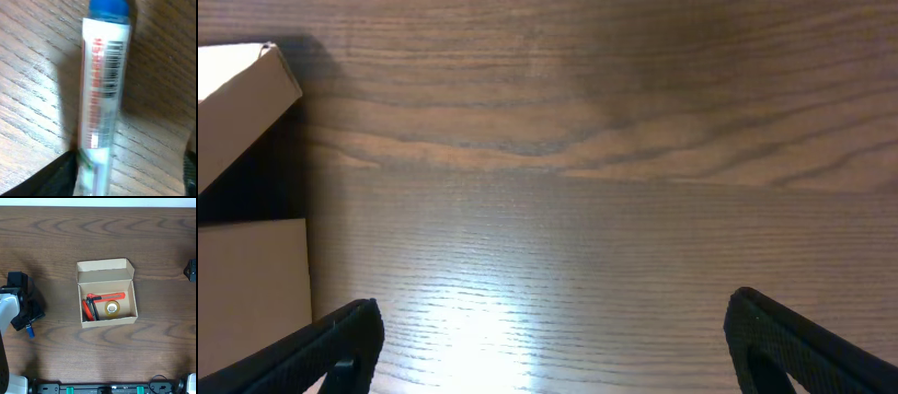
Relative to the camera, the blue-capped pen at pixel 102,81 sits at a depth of 6.8 centimeters.
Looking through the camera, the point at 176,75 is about 7.2 centimeters away.
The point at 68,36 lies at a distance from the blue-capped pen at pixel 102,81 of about 2.3 centimeters.
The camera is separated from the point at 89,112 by 7.6 centimeters.
